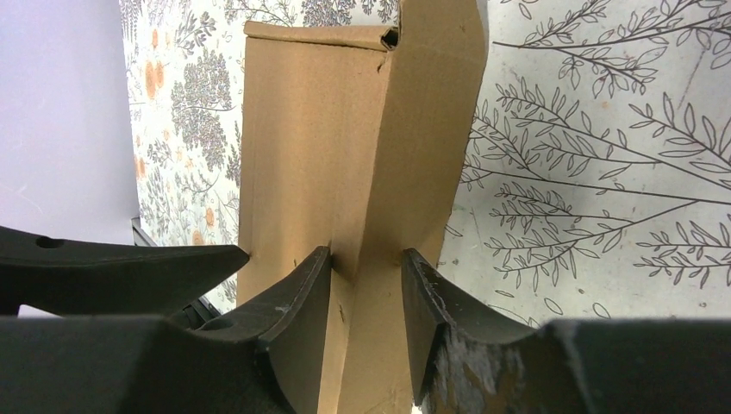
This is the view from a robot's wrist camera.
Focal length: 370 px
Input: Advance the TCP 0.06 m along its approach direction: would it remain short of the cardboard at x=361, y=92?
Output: no
